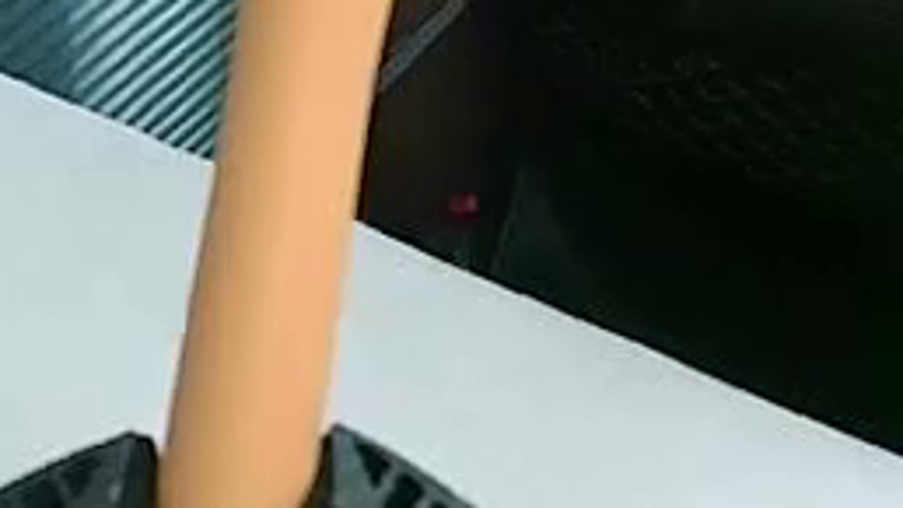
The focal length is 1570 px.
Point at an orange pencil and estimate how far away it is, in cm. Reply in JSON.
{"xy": [246, 429], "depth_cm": 13.1}
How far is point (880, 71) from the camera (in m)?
0.71
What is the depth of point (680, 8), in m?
0.75
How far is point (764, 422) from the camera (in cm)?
52.0
